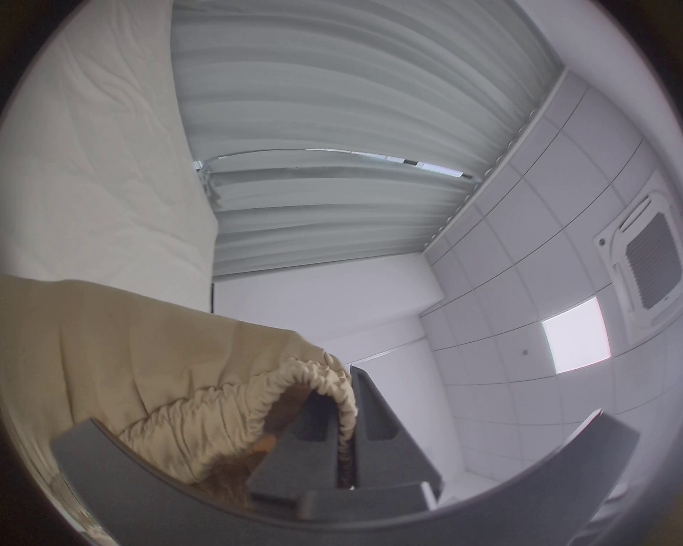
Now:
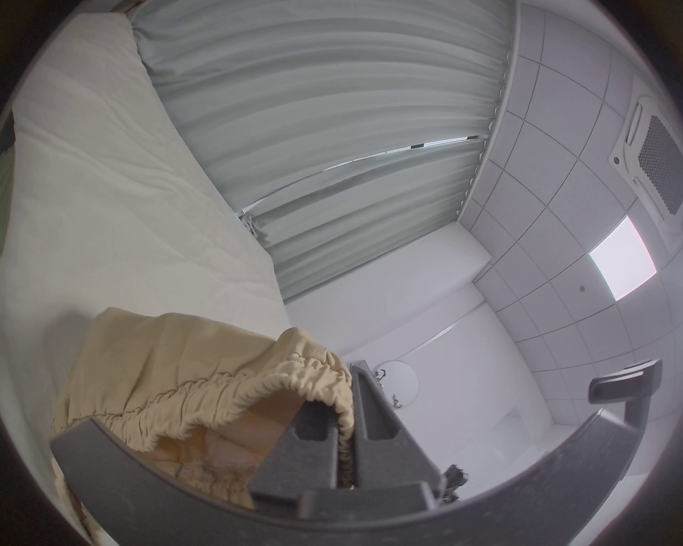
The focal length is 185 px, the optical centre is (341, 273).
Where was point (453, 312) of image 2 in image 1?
[392, 339]
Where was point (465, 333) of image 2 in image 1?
[398, 362]
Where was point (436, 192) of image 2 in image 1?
[411, 217]
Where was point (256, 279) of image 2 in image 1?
[184, 238]
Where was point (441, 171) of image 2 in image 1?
[423, 197]
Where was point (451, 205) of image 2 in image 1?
[422, 235]
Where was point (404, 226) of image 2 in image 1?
[368, 239]
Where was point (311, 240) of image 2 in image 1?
[267, 220]
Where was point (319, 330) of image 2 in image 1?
[249, 319]
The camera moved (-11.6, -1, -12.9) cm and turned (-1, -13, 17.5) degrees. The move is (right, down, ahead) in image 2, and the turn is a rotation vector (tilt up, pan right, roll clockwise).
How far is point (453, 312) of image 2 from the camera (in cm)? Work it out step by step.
Match in image 1: (392, 339)
Lens distortion: too large to triangulate
Depth ~ 255.1 cm
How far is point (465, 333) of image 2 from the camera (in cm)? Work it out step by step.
Match in image 1: (398, 362)
Lens distortion: too large to triangulate
Depth ~ 240.9 cm
